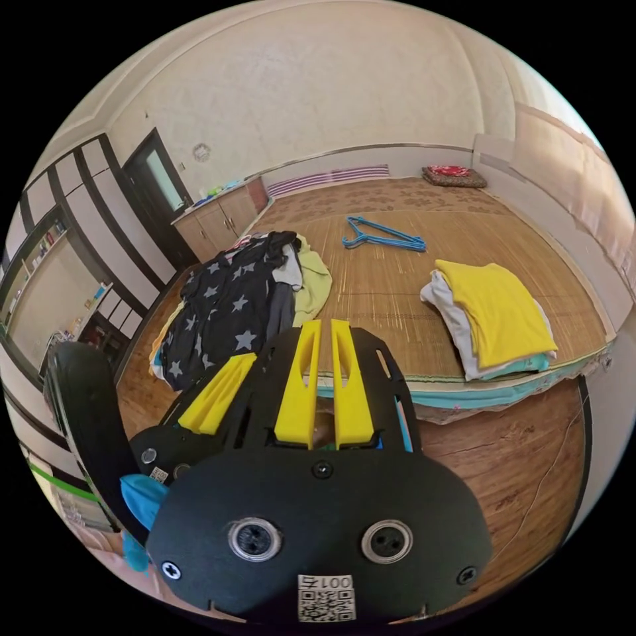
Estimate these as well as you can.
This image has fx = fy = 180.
Depth-wise, which is further back, the surface at (354, 216) or the surface at (458, 253)? Answer in a sentence.
From the camera's viewpoint, the farther of the surface at (354, 216) and the surface at (458, 253) is the surface at (354, 216).
Say how far the surface at (383, 421) is from the surface at (354, 216). Report lengths in inches. Roughly is fine. Answer in a sentence.
Measured in 3D, the distance from the surface at (383, 421) to the surface at (354, 216) is 41 inches.
ok so the surface at (414, 233) and the surface at (220, 330), which one is further away from the camera in this shot
Answer in a sentence.
Comparing the surface at (414, 233) with the surface at (220, 330), the object at greater depth is the surface at (414, 233).
